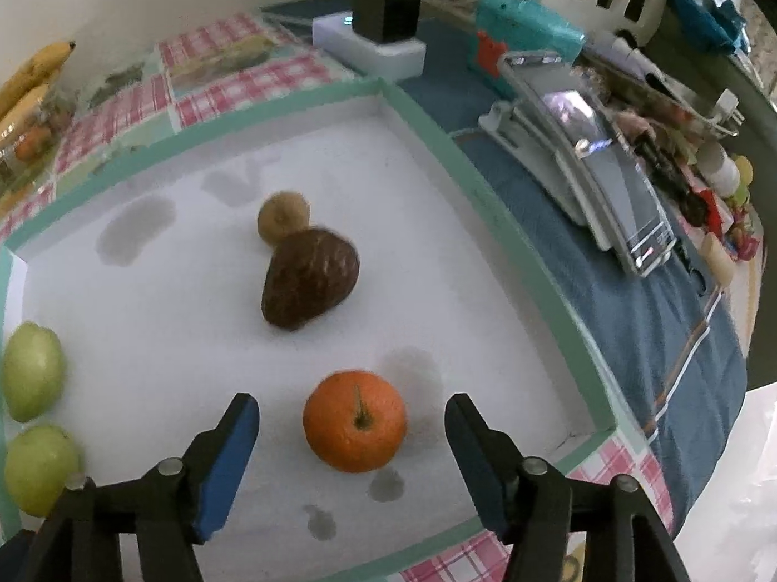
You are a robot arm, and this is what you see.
Q1. in this photo, which way does the white power strip have to slide to end up at the white tray seen at x=145, y=269: right or left?
A1. Left

Q2. If someone slid the phone over to the white power strip, would it travel up or down in the frame?
A2. Up

Q3. The white power strip is the target. Does the small brown fruit seen at x=284, y=214 need to go farther from the camera or closer to it to reach it? Answer with one word.
A3. Farther

Q4. Would you say the orange seen at x=355, y=414 is narrower than 2 centimetres?
A4. No

Q5. Taking the phone as the reference point, is the white power strip to the right or to the left in the picture?
A5. Left

Q6. Which is true of the white power strip compared with the orange seen at x=355, y=414: it is farther from the camera, or it is closer to the camera?
A6. Farther

Q7. To put the small brown fruit seen at x=284, y=214 where the phone is, should it go right or left in the photo?
A7. Right

Q8. Given that the orange seen at x=355, y=414 won't move, must the phone go left or right to reach it?
A8. Left

